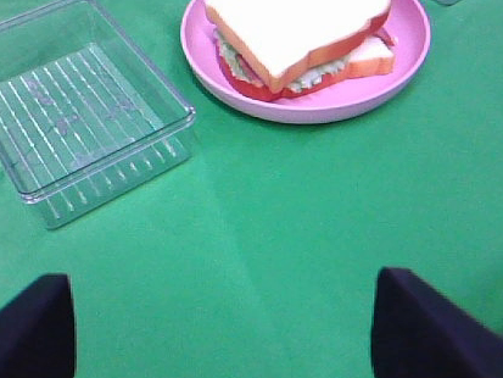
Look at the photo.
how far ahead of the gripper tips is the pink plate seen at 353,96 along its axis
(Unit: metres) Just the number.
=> 0.374
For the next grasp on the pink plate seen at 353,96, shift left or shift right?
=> right
